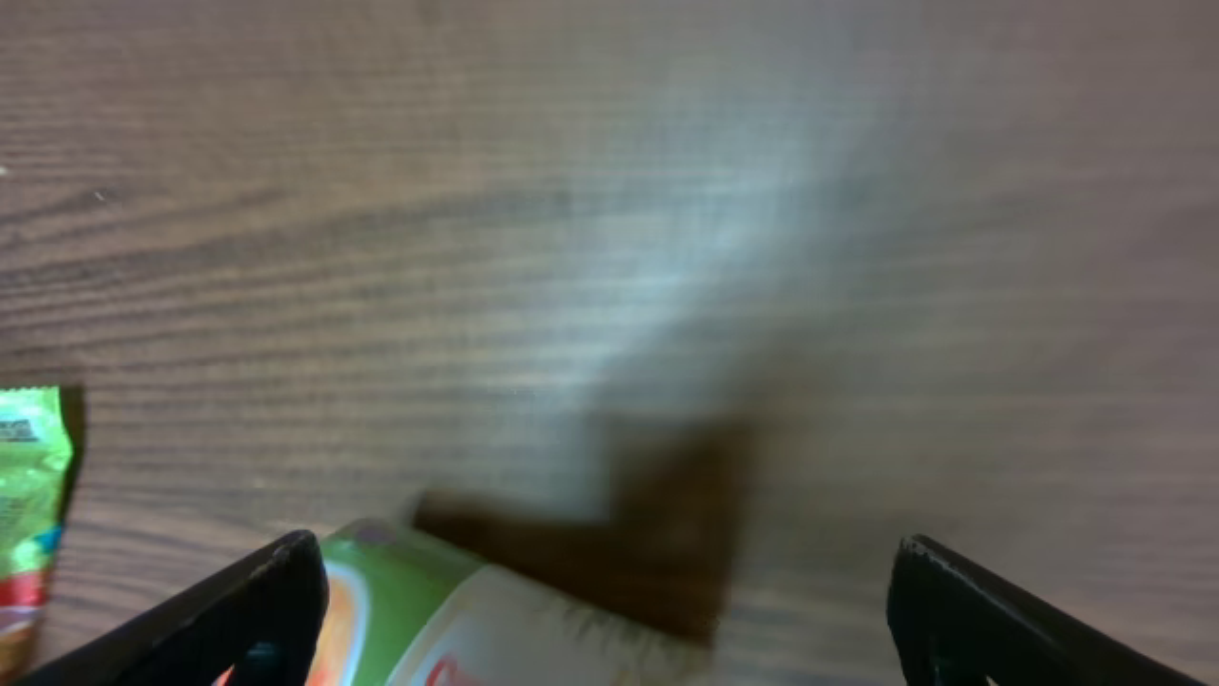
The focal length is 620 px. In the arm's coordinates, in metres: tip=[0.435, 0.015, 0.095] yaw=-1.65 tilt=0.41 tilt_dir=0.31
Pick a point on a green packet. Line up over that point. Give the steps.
Green packet: at (35, 446)
Where the gripper would land: (657, 435)
Gap right in the picture ≈ -0.226 m
Gap up in the picture ≈ -0.012 m
Picture right, in the arm's axes = (cos(yaw), sin(yaw)) = (cos(-1.65), sin(-1.65)) = (-0.079, -0.997)
Picture up, in the arm's axes = (-sin(yaw), cos(yaw)) = (0.997, -0.079)
Move = gap right * picture right + gap up * picture up = -0.226 * (-0.079, -0.997) + (-0.012) * (0.997, -0.079) = (0.006, 0.226) m
Goal = tip + move = (0.435, 0.015) + (0.006, 0.226) = (0.441, 0.241) m
Distance to move = sqrt(0.006^2 + 0.226^2) = 0.226 m
Lined up before the move (within 0.02 m)? 0.226 >= 0.02, so no
